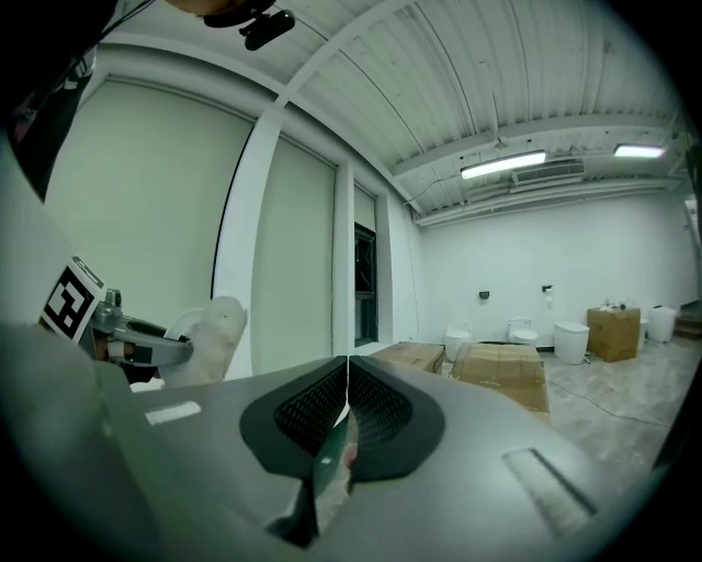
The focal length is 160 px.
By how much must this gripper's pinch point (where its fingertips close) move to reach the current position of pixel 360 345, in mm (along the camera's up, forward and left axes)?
(-732, 1760, -149)

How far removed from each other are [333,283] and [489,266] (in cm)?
252.8

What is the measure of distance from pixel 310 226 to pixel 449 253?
2.474 metres

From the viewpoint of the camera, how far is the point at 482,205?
2.026 m

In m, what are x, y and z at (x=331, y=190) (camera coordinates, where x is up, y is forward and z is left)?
(0.933, 1.637, 0.174)

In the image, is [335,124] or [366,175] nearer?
[335,124]

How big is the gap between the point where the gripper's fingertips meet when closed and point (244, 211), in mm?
1073

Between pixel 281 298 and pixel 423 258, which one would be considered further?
pixel 423 258

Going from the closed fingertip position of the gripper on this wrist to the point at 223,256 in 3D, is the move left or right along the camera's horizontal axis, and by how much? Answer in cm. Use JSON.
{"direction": "left", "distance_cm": 66.9}

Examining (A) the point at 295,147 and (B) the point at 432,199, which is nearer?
(A) the point at 295,147

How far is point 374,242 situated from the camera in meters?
2.196

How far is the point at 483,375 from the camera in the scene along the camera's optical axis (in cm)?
67.0

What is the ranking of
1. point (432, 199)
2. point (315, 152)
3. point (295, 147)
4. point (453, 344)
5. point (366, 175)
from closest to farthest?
point (295, 147) < point (315, 152) < point (366, 175) < point (453, 344) < point (432, 199)

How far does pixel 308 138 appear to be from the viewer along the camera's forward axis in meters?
1.309

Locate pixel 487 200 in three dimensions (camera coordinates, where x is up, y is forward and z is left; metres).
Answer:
(1.197, 1.962, -2.134)

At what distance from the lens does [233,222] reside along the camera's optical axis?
2.667 feet

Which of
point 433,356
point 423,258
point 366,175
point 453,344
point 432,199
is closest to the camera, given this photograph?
point 433,356

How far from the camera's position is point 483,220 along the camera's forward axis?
2.301m

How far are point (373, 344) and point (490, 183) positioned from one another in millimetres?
2952

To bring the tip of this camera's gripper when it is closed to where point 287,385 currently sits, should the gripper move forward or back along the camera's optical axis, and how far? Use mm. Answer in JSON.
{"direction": "back", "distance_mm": 37}

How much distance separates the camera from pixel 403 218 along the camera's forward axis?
8.006ft

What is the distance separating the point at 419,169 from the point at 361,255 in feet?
4.403

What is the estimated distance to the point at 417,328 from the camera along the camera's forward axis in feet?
7.941

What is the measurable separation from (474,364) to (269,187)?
1.842m

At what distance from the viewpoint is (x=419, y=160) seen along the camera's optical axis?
1.704 meters

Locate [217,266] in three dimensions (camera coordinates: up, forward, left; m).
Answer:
(0.066, 0.759, 0.702)

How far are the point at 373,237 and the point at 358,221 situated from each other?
1.196ft
